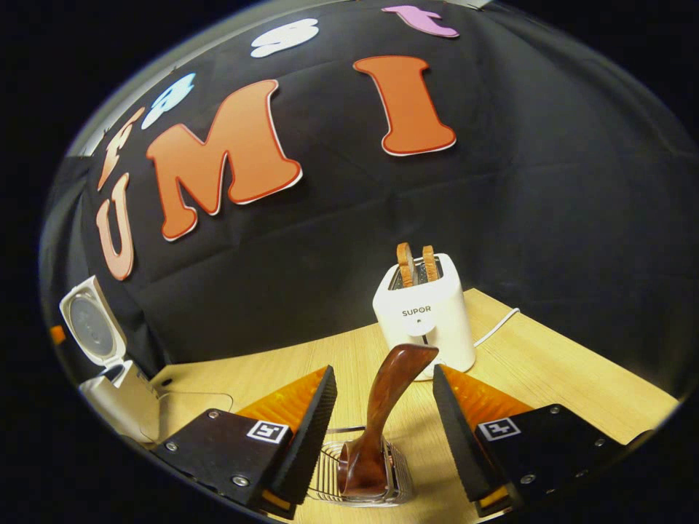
Question: Range to the spot at pixel (x=284, y=334)?
(a) 302 millimeters (b) 535 millimeters (c) 171 millimeters (d) 97 millimeters
Answer: (b) 535 millimeters

Question: Which one is deeper in the image, the spot at pixel (x=314, y=285) or the spot at pixel (x=373, y=140)?
(a) the spot at pixel (x=373, y=140) (b) the spot at pixel (x=314, y=285)
Answer: (b) the spot at pixel (x=314, y=285)

Question: Please tell me the depth of the spot at pixel (x=235, y=388) as seen from the camera.
(a) 214 millimeters (b) 415 millimeters (c) 802 millimeters
Answer: (b) 415 millimeters

Question: How much distance separates the camera from the spot at pixel (x=271, y=166)?
(a) 657 millimeters (b) 1121 millimeters (c) 385 millimeters
Answer: (c) 385 millimeters

Question: Depth of the spot at pixel (x=490, y=108) from the viewer?
(a) 350 millimeters (b) 615 millimeters (c) 200 millimeters
Answer: (a) 350 millimeters

